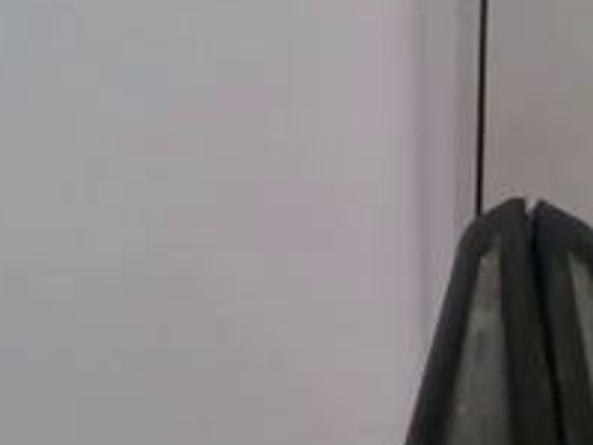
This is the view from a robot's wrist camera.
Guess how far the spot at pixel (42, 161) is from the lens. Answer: 80.2cm.
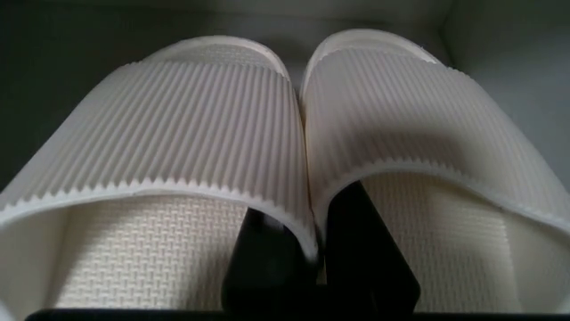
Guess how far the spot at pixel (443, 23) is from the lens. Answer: 25.1cm.
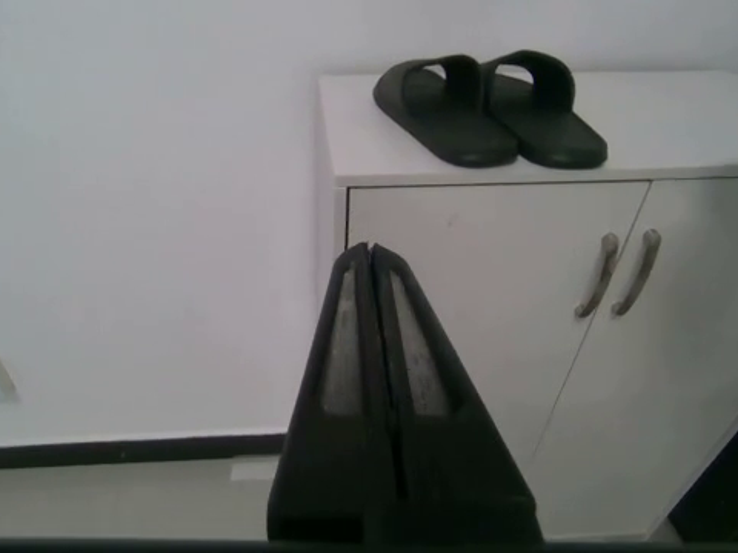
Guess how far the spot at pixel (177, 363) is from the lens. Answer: 90.7cm.
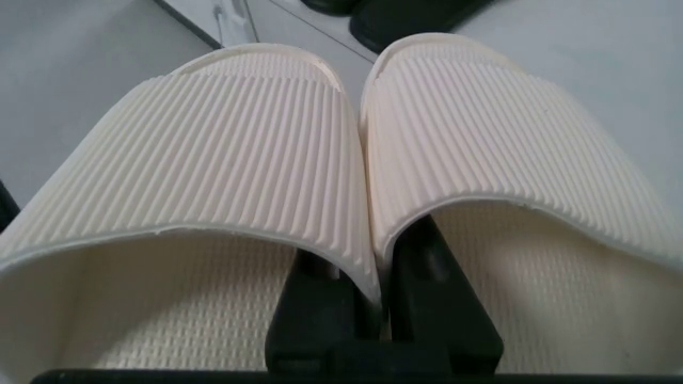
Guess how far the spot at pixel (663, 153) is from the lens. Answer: 27.3cm.
